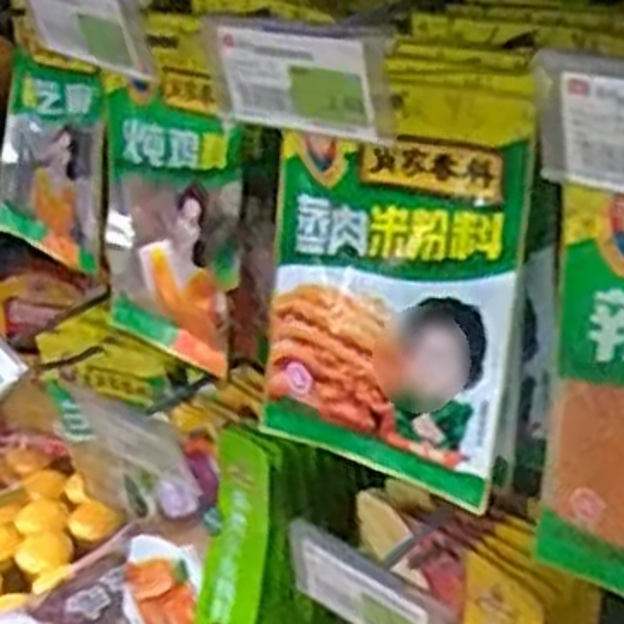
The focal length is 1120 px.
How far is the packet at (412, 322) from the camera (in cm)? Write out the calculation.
Edge pixels: (462, 144), (464, 509)
True size ≈ 17.2 cm
Apparent size = √((464 - 462)² + (509 - 144)²) = 365 px
Distance from the camera = focal length × true size / apparent size = 1120 × 17.2 / 365 = 52.8 cm
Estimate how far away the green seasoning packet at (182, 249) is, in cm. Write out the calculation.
Edge pixels: (175, 106), (169, 353)
True size ≈ 13.9 cm
Apparent size = √((175 - 169)² + (353 - 106)²) = 247 px
Distance from the camera = focal length × true size / apparent size = 1120 × 13.9 / 247 = 63.0 cm
